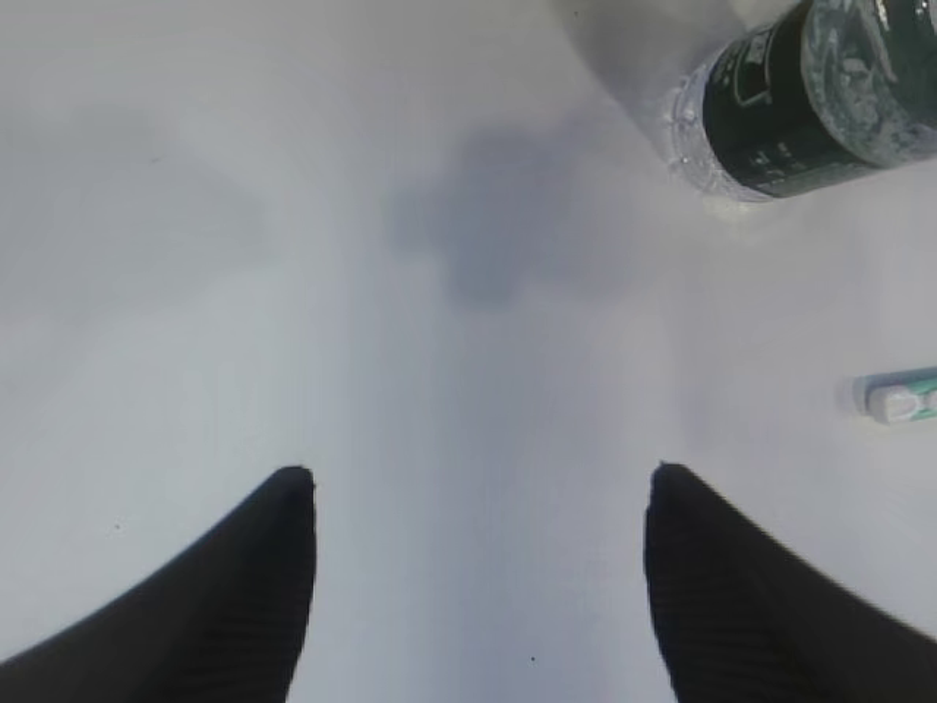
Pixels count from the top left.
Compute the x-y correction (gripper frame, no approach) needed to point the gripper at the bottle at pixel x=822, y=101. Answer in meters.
Shift 0.094 m right and 0.059 m up.
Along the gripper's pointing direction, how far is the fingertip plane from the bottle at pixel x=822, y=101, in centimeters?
I'd say 10.8 cm.
